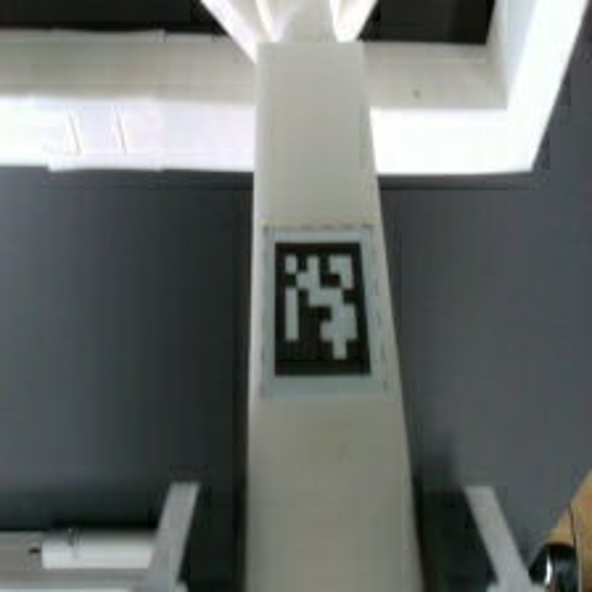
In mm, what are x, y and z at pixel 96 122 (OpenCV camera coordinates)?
(-88, -41, 180)

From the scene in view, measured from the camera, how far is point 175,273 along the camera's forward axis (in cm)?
26.6

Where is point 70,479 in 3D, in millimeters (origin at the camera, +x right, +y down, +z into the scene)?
(-204, 94, 371)

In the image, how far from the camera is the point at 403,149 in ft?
0.62

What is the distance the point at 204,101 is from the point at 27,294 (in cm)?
17.0

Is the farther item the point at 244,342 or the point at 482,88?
the point at 244,342

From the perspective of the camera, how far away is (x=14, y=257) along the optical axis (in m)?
0.26

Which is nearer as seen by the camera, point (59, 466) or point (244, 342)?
point (244, 342)

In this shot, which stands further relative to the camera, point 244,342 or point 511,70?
point 244,342

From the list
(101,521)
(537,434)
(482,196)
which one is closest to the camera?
(482,196)

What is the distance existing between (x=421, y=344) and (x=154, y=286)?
187 millimetres

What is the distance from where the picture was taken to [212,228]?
0.822 ft

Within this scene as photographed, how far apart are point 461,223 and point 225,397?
0.18 metres

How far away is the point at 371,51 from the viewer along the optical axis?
0.20 metres

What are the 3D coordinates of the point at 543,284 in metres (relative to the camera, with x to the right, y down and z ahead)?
(0.162, -0.003, 0.280)

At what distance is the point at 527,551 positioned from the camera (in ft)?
1.52

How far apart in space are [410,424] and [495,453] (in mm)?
86

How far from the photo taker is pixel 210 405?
33.0 centimetres

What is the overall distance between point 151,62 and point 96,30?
0.03 meters

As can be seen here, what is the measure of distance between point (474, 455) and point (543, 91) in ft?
0.78

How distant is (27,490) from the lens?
0.38m

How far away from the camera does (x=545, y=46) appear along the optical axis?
170mm

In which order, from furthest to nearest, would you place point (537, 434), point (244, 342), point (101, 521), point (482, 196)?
point (101, 521)
point (537, 434)
point (244, 342)
point (482, 196)
